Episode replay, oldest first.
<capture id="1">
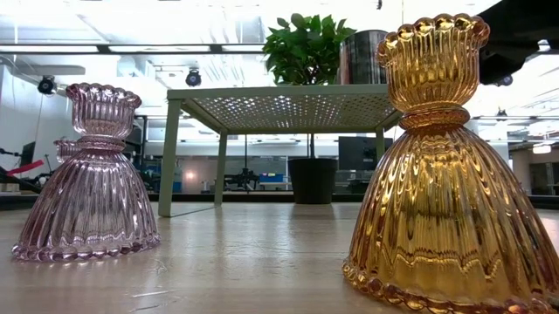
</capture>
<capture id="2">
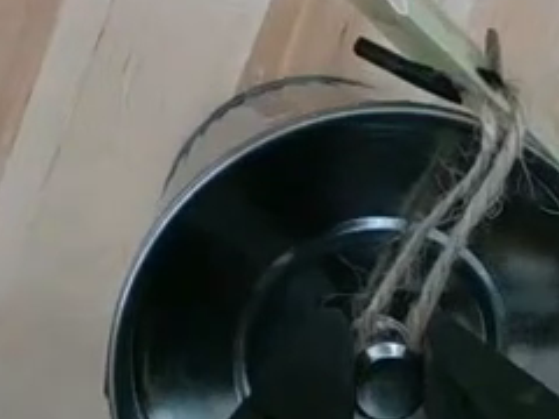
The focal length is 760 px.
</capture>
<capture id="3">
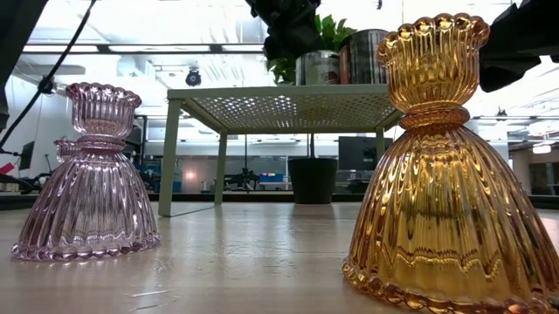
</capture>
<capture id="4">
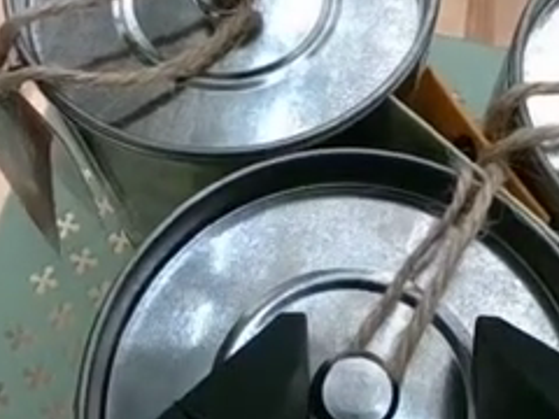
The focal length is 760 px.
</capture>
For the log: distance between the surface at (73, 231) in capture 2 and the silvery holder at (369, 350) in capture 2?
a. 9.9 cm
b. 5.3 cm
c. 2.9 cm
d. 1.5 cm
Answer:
a
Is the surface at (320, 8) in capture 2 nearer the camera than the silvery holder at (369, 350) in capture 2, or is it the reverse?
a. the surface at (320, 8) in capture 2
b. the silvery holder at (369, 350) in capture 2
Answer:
b
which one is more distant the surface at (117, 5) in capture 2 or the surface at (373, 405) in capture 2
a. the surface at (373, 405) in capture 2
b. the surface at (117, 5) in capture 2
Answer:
b
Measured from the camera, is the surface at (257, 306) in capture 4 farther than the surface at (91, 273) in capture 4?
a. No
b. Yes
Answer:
a
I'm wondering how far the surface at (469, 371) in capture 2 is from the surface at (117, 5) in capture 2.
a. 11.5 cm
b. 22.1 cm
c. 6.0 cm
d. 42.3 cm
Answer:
a
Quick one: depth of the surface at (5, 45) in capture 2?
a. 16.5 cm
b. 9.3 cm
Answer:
a
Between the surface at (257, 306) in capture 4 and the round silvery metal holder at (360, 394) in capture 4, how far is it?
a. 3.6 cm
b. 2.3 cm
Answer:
b
